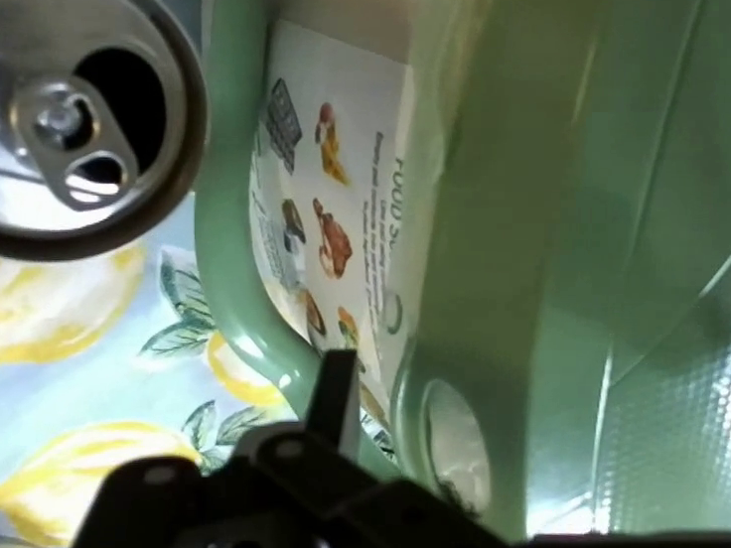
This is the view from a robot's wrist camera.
the pale green lid at pixel [675, 171] distance from lens: 0.129 metres
viewer distance to pixel [587, 424]: 0.146 metres
pixel [159, 15] observed depth: 0.133 metres
